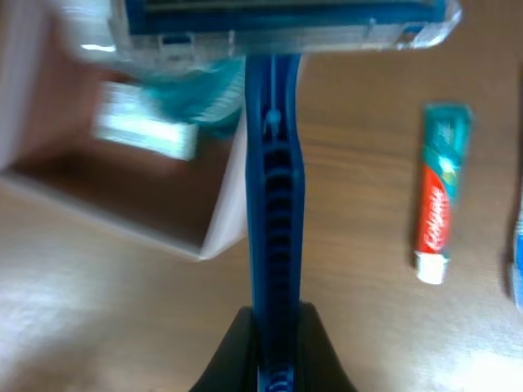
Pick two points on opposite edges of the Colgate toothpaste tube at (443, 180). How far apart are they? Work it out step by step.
Actual span ≈ 15.1 cm
Edge pixels: (436, 284), (449, 103)
Span in pixels = √((449 - 436)² + (284 - 103)²) = 181 px
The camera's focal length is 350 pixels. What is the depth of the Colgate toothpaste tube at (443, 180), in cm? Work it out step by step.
Depth = focal length · actual span / span in pixels = 350 · 15.1 / 181 = 29.2 cm
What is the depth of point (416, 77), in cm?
30.1
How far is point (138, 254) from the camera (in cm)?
35.9
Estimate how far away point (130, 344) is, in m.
0.367
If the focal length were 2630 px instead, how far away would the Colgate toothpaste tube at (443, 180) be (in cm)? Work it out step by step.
Depth = focal length · actual span / span in pixels = 2630 · 15.1 / 181 = 219.4 cm
